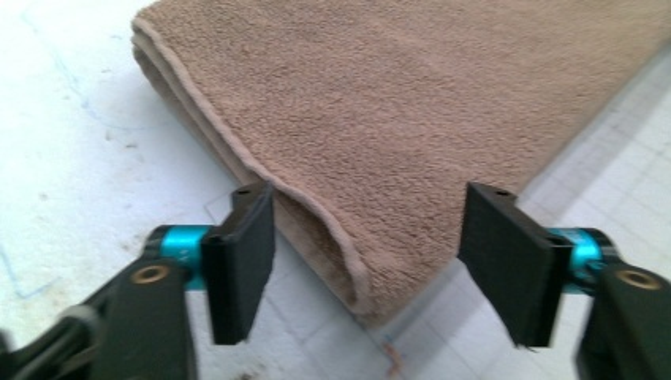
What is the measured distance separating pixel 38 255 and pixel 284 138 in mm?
107

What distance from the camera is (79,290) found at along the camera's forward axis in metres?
0.126

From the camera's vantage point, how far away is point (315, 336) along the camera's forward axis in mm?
121

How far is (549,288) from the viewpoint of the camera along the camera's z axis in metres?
0.069

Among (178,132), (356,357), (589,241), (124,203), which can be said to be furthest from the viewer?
(178,132)

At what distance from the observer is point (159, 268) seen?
0.218ft

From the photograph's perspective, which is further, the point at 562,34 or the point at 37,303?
the point at 562,34

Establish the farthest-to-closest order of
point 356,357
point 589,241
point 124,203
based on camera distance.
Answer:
point 124,203 > point 356,357 > point 589,241

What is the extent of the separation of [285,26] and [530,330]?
0.172m

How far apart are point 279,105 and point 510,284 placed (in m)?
0.115

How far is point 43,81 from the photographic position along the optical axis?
192 mm

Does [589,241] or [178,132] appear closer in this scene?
[589,241]

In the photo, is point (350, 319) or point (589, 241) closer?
point (589, 241)

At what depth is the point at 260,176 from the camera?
13.0cm

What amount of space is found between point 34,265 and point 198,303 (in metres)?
0.077

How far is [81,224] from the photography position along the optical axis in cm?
14.2

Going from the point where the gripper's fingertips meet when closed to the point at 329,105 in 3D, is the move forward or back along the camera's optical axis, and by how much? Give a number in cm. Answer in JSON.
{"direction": "forward", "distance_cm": 4.0}

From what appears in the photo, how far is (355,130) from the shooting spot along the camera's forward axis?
0.145 m

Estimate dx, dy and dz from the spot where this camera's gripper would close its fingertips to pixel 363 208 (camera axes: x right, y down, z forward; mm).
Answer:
(0, -1, 11)

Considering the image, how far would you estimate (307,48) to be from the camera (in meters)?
0.174

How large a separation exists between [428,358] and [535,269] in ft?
0.216

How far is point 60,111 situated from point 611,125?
29.9 centimetres

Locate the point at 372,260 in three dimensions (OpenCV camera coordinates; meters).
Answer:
(0.012, 0.022, 0.108)

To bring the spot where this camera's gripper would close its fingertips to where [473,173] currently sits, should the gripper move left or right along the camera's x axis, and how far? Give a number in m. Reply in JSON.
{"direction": "right", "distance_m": 0.043}

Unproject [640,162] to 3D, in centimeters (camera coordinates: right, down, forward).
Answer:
(15.8, -1.4, 17.7)

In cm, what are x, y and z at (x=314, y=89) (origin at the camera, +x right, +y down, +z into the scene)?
(-1.0, -4.7, 15.9)

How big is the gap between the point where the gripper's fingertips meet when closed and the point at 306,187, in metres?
0.027
